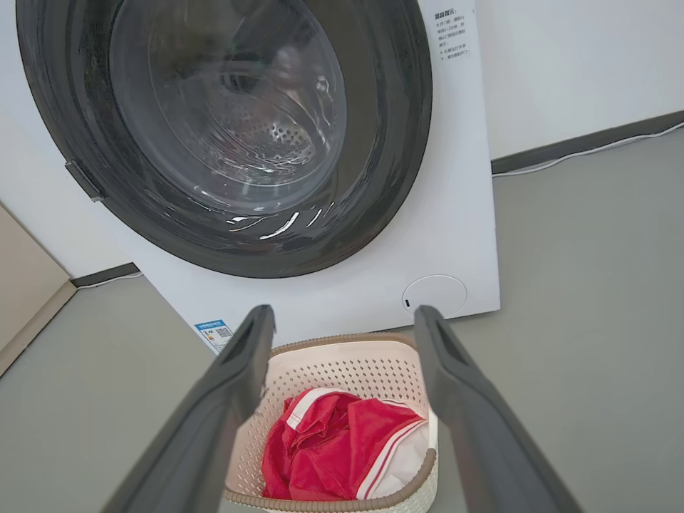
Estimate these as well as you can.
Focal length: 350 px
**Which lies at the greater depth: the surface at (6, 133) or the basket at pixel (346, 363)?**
The surface at (6, 133) is further.

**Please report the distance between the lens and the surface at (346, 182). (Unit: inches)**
The surface at (346, 182) sits about 20.4 inches away.

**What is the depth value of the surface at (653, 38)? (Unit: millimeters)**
Approximately 919 millimeters.

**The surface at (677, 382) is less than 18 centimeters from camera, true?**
no

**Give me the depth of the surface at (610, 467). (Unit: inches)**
It's roughly 16.0 inches from the lens.

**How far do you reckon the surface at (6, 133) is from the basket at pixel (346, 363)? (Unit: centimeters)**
Estimated: 139.5 centimeters.

